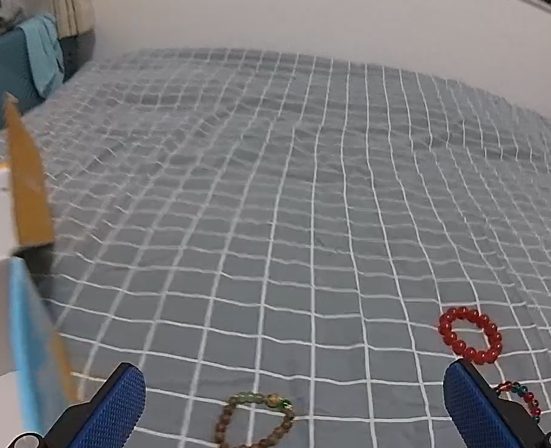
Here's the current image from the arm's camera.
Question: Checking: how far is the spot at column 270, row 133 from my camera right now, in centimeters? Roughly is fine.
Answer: Around 72 centimeters.

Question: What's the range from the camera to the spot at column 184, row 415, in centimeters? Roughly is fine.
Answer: Looks like 25 centimeters.

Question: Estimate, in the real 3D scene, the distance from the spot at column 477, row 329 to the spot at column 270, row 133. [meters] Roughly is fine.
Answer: Estimated: 0.53 meters.

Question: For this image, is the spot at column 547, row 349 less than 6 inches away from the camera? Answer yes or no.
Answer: no

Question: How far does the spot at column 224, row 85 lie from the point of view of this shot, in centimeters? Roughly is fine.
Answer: Around 88 centimeters.

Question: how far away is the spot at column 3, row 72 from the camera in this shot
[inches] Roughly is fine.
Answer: About 29 inches from the camera.

